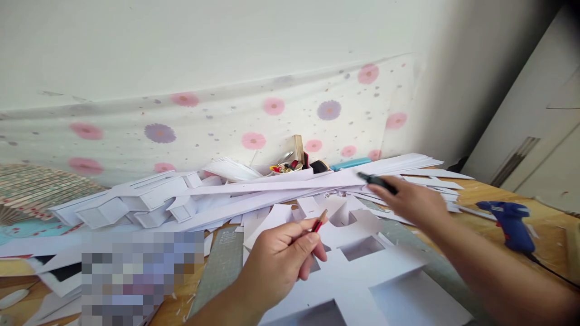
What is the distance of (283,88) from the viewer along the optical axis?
0.476 m

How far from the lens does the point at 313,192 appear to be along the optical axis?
0.478m

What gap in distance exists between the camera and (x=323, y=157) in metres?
0.642

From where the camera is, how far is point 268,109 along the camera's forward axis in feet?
1.648

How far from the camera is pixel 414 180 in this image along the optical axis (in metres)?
0.488

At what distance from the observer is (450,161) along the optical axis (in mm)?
782

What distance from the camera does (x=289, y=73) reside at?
0.454 metres

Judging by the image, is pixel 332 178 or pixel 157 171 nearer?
pixel 332 178

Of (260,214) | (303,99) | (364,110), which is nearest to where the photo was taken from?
(260,214)

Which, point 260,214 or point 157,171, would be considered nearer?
point 260,214

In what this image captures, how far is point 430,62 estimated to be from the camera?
1.614 feet

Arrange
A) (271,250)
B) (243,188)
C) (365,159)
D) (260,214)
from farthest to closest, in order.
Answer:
(365,159)
(243,188)
(260,214)
(271,250)

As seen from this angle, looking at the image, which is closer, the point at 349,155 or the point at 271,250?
the point at 271,250

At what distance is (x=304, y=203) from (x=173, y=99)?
0.564 m

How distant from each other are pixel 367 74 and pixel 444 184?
21.49 inches

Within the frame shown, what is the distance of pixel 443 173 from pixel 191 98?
910 mm

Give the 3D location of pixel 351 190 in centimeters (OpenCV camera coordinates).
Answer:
(20.7, 12.9, 47.4)

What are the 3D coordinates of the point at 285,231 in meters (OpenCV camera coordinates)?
(-0.004, 0.108, 0.163)

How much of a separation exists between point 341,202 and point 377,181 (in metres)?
0.135

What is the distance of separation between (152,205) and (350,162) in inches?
27.25

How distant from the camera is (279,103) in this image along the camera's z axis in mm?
500

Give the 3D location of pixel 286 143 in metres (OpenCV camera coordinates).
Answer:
(-0.014, -0.098, 0.583)

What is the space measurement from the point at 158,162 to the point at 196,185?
0.241m
